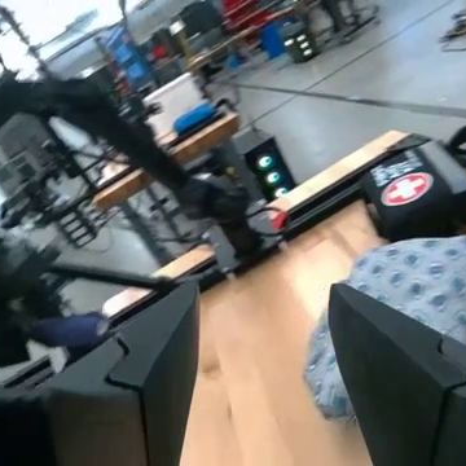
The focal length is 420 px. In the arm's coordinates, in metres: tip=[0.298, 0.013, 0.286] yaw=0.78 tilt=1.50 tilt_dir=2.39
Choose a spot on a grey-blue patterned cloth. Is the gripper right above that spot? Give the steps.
Grey-blue patterned cloth: pixel (429, 276)
Where the gripper would land: below the image
Offset right in the image ≈ 0.086 m
Offset up in the image ≈ 0.270 m
Image right, in the arm's axes = (cos(yaw), sin(yaw)) = (cos(0.78), sin(0.78)) = (0.711, 0.703)
Image up, in the arm's axes = (-sin(yaw), cos(yaw)) = (-0.703, 0.711)
Move = offset right × image right + offset up × image up = 0.086 × (0.711, 0.703) + 0.270 × (-0.703, 0.711) = (-0.129, 0.252) m
New position = tip + move = (0.298, 0.013) + (-0.129, 0.252) = (0.169, 0.265) m
Distance to move = √((-0.129)² + 0.252²) = 0.283 m
Lined up (within 0.02 m)? 0.283 ≥ 0.02, so no
